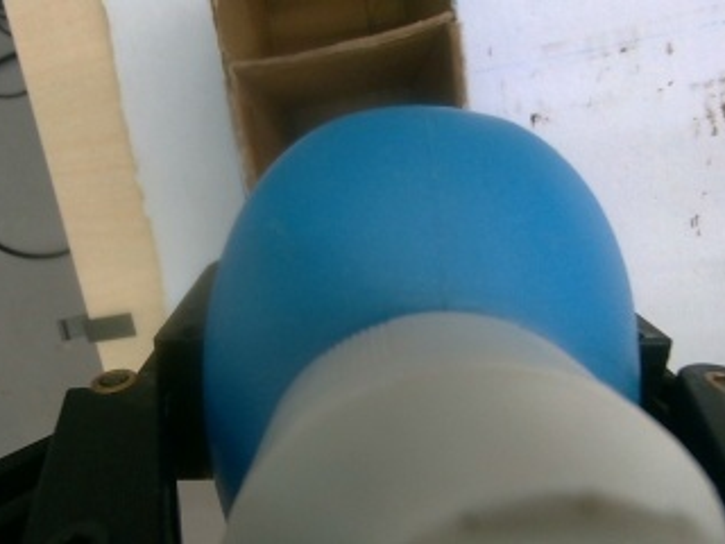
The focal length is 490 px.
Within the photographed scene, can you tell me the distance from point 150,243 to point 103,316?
0.082m

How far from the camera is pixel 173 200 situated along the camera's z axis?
38.7cm

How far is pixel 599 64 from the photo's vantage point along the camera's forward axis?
0.360 m

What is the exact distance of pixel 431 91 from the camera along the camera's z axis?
27.5 cm

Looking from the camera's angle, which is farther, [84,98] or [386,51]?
[84,98]

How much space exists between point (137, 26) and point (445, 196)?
0.379 m

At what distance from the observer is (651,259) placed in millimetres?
384

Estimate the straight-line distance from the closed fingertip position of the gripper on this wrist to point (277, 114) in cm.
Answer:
22.6

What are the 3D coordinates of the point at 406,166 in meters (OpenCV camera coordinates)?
(0.008, -0.019, 0.087)

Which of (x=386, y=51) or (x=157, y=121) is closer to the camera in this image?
(x=386, y=51)

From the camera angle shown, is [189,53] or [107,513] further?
[189,53]

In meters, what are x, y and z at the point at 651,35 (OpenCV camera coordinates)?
(0.204, -0.168, 0.356)

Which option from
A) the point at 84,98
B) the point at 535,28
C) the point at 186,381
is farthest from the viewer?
the point at 84,98

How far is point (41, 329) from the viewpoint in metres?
1.098

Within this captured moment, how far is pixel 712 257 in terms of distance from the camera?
0.383 m

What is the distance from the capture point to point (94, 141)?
39.1cm

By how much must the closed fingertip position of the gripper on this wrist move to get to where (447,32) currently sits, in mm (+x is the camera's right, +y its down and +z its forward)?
(31, -108, 94)

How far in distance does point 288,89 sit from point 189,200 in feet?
0.511

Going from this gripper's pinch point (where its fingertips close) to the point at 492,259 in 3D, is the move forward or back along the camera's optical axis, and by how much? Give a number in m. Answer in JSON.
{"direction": "back", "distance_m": 0.032}

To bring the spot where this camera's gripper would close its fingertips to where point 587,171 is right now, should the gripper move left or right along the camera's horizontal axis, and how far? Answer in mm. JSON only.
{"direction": "right", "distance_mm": 163}

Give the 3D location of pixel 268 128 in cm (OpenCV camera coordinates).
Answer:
(-5.2, -8.0, 27.0)

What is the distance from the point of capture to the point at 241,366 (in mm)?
85

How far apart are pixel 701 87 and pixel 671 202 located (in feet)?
0.273

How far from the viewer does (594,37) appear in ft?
1.170

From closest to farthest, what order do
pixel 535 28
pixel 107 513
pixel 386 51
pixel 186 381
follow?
pixel 107 513, pixel 186 381, pixel 386 51, pixel 535 28

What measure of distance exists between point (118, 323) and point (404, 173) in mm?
405

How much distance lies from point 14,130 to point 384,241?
1.243 metres
